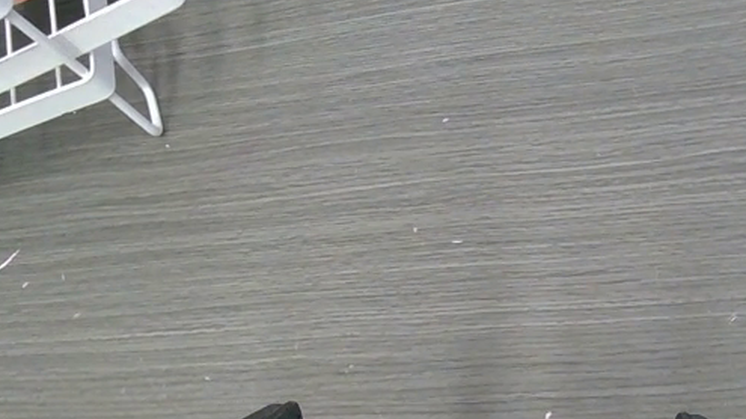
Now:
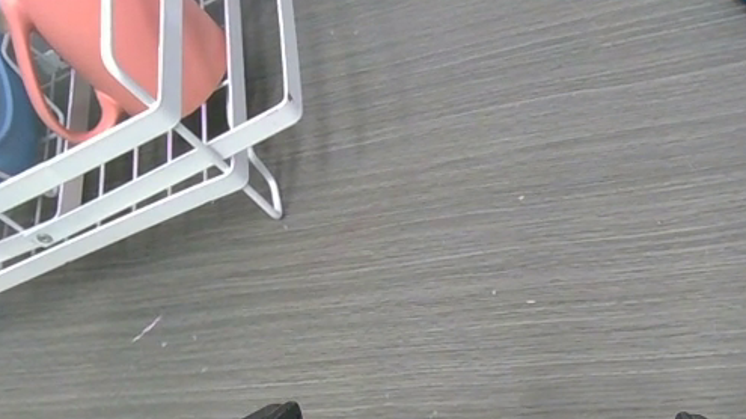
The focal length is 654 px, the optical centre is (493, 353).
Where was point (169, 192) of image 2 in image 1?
[13, 96]
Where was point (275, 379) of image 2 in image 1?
[163, 326]
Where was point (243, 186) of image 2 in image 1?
[109, 95]
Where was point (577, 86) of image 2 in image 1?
out of view
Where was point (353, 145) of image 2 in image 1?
[245, 48]
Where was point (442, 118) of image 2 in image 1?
[351, 19]
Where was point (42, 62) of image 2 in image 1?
out of view
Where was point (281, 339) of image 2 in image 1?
[168, 281]
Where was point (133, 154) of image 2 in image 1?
out of view
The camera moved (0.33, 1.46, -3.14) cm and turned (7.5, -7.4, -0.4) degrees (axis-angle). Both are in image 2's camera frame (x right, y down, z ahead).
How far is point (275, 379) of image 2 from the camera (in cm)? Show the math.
In image 1: (163, 326)
Lens distortion: small
Without the rotation = (163, 326) rotated by (-7.5, 7.4, 0.4) degrees = (262, 409)
Disparity in y = 409 - 379 = 30 px
Pixels from centre = 409 - 353 = 56 px
Depth = (focal length * move down - pixels from centre * move ahead) / disparity = (654 * 1.46 - 56 * (-3.14)) / 30 = (954.84 - (-175.84)) / 30 = 1130.68 / 30 = 37.7 cm
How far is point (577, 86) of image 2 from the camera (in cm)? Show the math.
In image 1: out of view, so can't triangulate
Depth by eye ~ 37.5 cm
